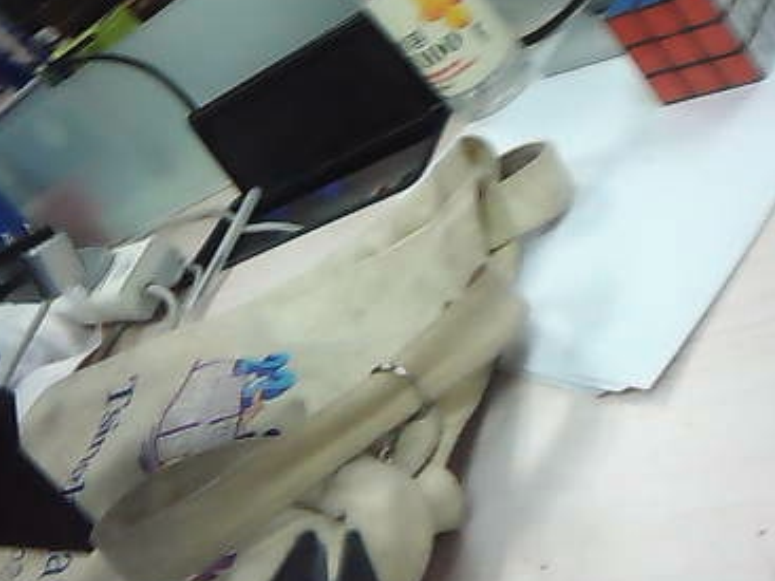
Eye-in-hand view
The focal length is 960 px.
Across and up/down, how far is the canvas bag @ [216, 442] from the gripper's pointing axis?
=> left 3.5 inches, then down 10.1 inches
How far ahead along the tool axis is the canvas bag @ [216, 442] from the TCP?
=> 9.6 inches
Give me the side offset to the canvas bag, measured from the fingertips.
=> left 3.5 inches
